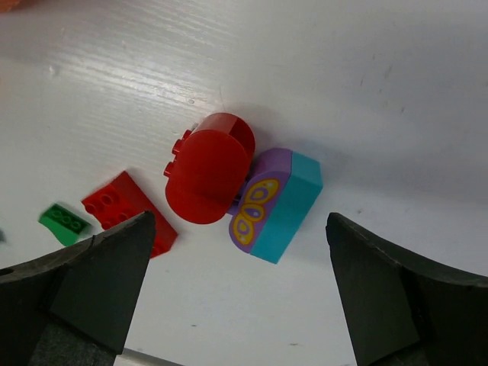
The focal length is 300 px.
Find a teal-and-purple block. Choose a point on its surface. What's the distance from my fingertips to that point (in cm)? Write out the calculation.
Where the fingertips would meet: at (239, 218), depth ~ 14.9 cm
Teal-and-purple block: at (278, 207), depth ~ 17.0 cm
Ahead = object depth - fingertip depth = 17.0 - 14.9 = 2.1 cm
Right of the fingertips ~ 2.1 cm
Down from the fingertips ~ -0.4 cm
Distance = sqrt(ahead**2 + right**2 + down**2) = sqrt(2.1**2 + 2.1**2 + (-0.4)**2) = 3.0 cm
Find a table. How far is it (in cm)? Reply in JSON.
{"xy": [381, 91], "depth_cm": 16.3}
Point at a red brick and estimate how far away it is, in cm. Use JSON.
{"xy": [126, 210], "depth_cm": 20.3}
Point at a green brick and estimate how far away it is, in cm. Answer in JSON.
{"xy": [65, 219], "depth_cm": 23.1}
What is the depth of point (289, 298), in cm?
25.0
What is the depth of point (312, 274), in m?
0.23
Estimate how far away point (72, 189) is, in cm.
22.4
